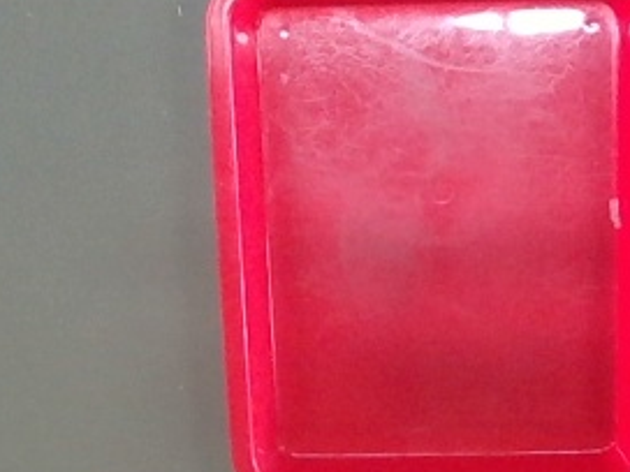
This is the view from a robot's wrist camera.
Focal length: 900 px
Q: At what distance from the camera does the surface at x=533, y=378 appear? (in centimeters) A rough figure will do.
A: About 56cm.
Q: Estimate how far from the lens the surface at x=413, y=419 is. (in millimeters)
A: About 579mm.
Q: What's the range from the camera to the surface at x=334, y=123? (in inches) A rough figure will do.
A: About 22in.
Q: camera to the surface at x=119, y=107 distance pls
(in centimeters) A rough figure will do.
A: About 58cm.
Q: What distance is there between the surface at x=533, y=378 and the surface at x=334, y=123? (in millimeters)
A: About 203mm.
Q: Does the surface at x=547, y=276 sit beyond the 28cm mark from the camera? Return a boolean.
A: True
